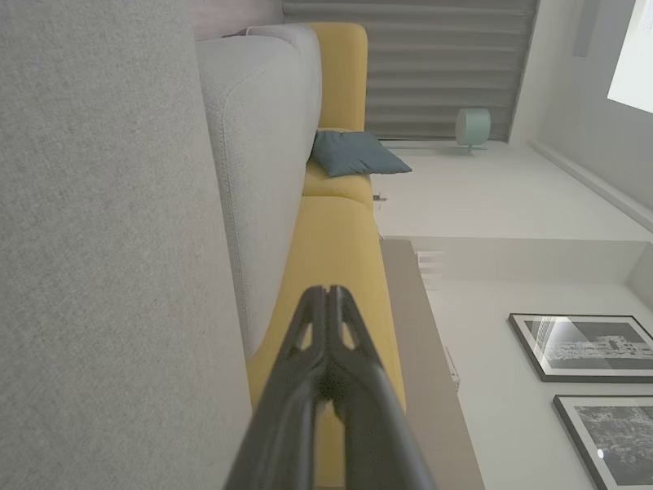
Prompt: how far between point (595, 474) and the blue pillow at pixel (353, 153)
1: 0.8 m
2: 1.1 m
3: 1.6 m
Response: 3

Prompt: So which is further, the blue pillow at pixel (353, 153) or point (350, 233)?
1: point (350, 233)
2: the blue pillow at pixel (353, 153)
Response: 2

Prompt: How far into the scene is point (553, 90), counting from the camera?
1: 1.8 m
2: 3.5 m
Response: 2

Prompt: distance from camera to point (88, 86)?
1: 0.1 m
2: 0.2 m
Response: 2

Prompt: From the camera, how far is point (610, 380)?
1: 1.6 m
2: 0.8 m
Response: 1

Prompt: Compute the depth of point (553, 51) in camera coordinates.
1: 6.1 m
2: 1.9 m
3: 3.4 m
4: 10.9 m
Response: 3

Prompt: Along the viewing direction, how far away is point (268, 332)?
1: 2.7 m
2: 1.6 m
3: 1.0 m
4: 4.6 m
Response: 3

